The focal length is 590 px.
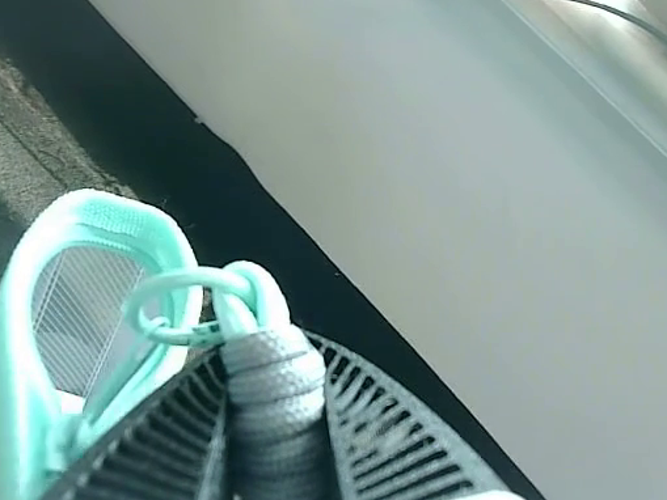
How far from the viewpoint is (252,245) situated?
0.444m

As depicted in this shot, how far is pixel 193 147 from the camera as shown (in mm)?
469

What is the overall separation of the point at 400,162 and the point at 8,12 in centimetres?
32.3

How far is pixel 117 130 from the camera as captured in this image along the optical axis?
17.42 inches

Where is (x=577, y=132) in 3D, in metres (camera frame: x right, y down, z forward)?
(0.131, -0.063, 0.321)

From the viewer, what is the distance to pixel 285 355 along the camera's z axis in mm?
111

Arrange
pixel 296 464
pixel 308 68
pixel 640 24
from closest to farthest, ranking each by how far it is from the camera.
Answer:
pixel 296 464 → pixel 640 24 → pixel 308 68

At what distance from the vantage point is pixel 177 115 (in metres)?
0.479

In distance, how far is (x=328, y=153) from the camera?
16.74 inches

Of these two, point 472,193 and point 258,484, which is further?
point 472,193

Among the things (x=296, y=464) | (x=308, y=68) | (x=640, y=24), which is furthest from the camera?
(x=308, y=68)

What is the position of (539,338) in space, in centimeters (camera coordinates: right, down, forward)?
(13.5, 5.8, 38.9)

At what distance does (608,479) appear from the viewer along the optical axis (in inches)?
16.11

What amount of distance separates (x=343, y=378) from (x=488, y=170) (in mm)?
272

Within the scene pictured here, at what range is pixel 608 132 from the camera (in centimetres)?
31.3

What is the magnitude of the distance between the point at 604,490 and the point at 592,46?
0.983ft

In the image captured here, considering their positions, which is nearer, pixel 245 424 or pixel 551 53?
pixel 245 424

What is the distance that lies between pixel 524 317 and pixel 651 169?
0.123 metres

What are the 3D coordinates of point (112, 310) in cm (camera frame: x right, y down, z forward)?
(-13.8, 3.8, 36.7)

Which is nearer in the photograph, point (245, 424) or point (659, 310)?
point (245, 424)

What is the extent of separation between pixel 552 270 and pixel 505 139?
0.283ft

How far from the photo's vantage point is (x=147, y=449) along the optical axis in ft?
0.300
